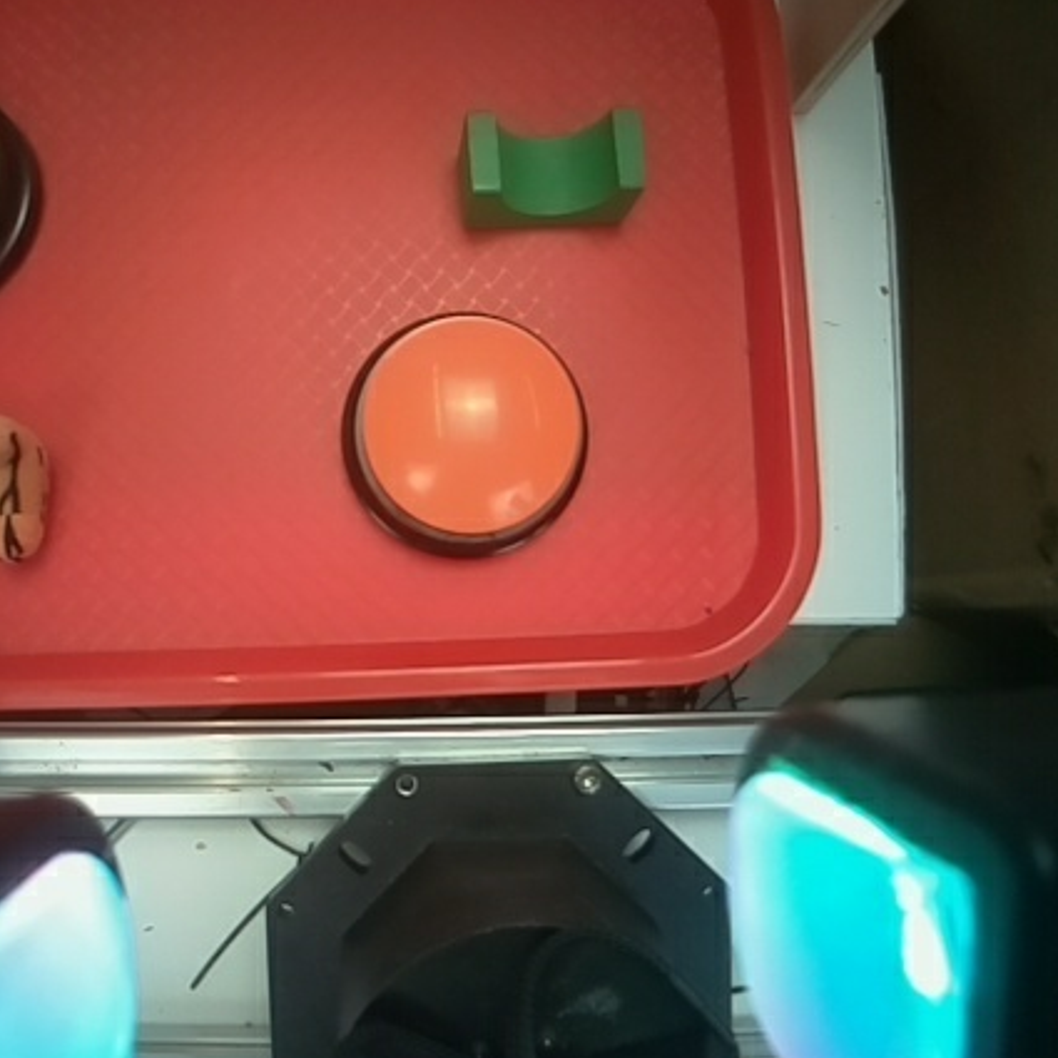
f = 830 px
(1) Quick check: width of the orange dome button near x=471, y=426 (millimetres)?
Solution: 87 millimetres
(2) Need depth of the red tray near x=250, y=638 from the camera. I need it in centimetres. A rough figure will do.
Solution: 32 centimetres
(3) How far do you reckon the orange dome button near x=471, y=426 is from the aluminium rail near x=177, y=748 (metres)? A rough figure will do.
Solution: 0.17 metres
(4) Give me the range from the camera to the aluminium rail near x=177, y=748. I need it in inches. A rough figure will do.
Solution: 12 inches
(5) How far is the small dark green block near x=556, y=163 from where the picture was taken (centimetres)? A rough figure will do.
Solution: 31 centimetres
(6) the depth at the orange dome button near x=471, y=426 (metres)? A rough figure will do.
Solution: 0.30 metres
